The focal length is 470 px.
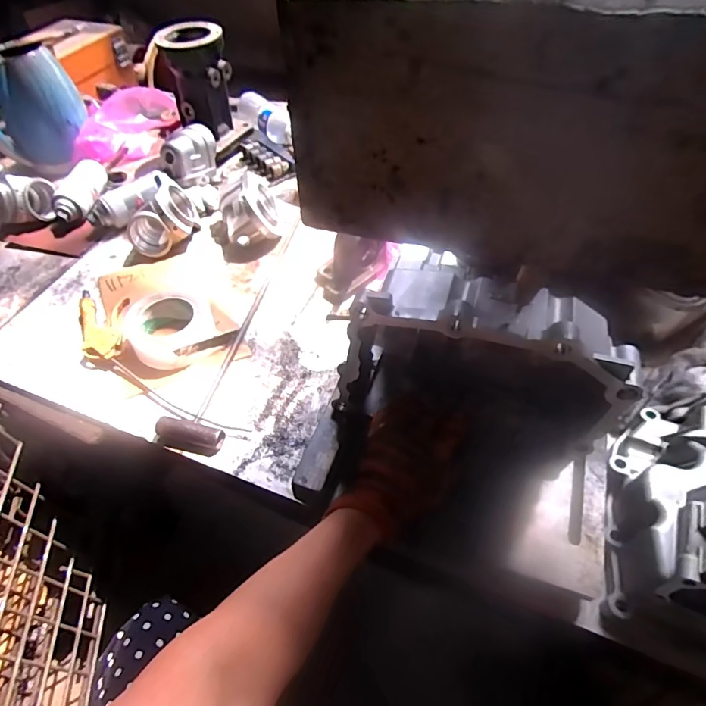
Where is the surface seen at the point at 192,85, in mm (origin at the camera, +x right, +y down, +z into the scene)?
(-317, -514, 939)

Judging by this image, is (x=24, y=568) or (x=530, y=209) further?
(x=24, y=568)

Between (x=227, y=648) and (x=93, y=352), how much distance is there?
49.2 centimetres

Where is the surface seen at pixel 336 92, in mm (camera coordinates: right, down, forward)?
(-8, -111, 214)

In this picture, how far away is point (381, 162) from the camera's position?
235 millimetres

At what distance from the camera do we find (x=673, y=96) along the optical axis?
18.5 centimetres

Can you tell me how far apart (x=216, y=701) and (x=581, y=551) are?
36.1 centimetres

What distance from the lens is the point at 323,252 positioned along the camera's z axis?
786mm

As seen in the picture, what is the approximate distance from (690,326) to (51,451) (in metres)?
0.931

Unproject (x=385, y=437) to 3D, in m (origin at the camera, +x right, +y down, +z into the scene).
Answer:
(0.030, 0.084, 0.452)

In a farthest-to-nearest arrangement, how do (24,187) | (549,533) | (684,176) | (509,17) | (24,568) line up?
(24,187)
(24,568)
(549,533)
(684,176)
(509,17)

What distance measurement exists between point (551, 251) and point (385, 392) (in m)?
0.288

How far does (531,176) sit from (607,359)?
20.0 centimetres

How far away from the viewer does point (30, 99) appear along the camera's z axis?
36.12 inches

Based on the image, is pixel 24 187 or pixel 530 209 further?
pixel 24 187

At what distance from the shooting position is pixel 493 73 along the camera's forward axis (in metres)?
0.194

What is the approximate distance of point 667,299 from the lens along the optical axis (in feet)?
2.001

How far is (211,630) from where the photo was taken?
0.952ft

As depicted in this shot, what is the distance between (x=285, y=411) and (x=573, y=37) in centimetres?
47.9

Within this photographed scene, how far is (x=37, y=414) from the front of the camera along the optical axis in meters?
0.590

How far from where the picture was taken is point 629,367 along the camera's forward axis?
368 mm

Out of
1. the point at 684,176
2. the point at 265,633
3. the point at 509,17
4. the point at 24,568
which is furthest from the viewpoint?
the point at 24,568
